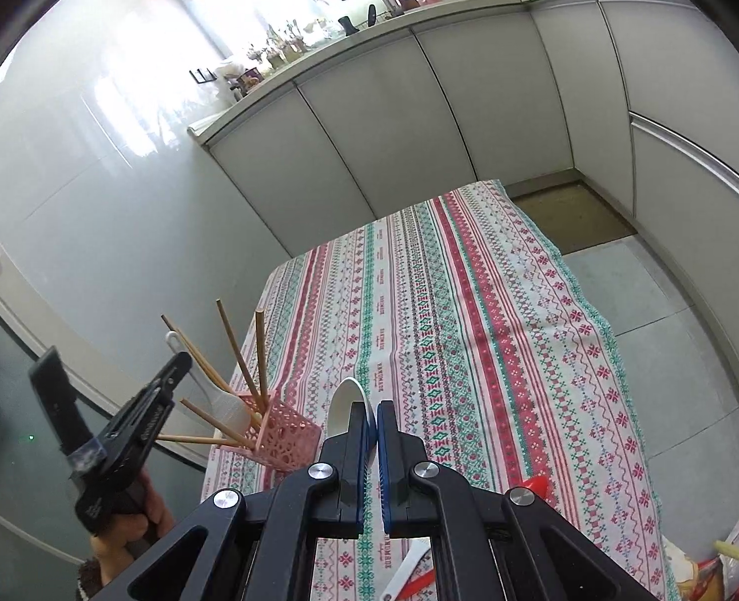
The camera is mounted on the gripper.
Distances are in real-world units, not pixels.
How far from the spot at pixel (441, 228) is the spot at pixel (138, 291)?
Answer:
Approximately 693 mm.
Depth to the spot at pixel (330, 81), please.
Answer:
Approximately 793 mm.
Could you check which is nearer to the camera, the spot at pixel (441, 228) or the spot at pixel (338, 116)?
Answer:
The spot at pixel (441, 228).
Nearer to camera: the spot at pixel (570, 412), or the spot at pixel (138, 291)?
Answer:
The spot at pixel (570, 412).
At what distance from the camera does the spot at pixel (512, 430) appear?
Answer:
Approximately 267 mm.
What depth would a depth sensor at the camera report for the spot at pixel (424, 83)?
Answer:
Approximately 788 mm.
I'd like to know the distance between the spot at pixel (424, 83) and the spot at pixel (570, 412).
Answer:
Approximately 970 mm.
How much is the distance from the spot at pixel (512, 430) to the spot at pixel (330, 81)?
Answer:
Approximately 1024 mm.
